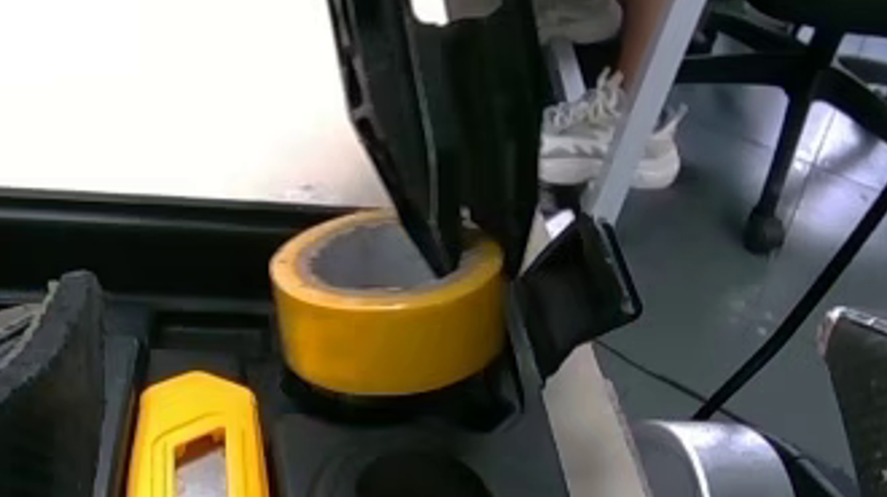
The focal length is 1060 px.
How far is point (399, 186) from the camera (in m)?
0.214
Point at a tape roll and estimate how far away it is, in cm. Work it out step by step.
Pixel: (372, 326)
Opposite edges: (278, 304), (501, 304)
Size in the image = 501 − 278 = 223 px
True size ≈ 4.4 cm
Depth = focal length × true size ÷ size in the image = 1060 × 4.4 ÷ 223 = 20.9 cm
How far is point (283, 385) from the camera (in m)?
0.227
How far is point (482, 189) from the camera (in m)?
0.218
